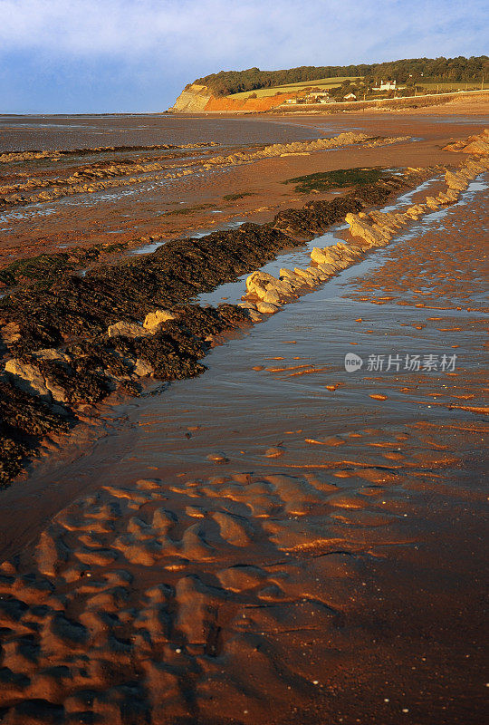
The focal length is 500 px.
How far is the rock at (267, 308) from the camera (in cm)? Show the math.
Endpoints: (256, 307), (278, 308)
Physical size ≈ 35.4 cm
Apparent size = √((278 - 256)² + (308 - 307)²) = 22 px
Depth = focal length × physical size / apparent size = 500 × 35.4 / 22 = 804.5 cm
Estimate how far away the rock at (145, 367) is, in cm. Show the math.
Endpoints: (133, 369), (153, 369)
Physical size ≈ 25.2 cm
Apparent size = 153 - 133 = 20 px
Depth = focal length × physical size / apparent size = 500 × 25.2 / 20 = 630.0 cm
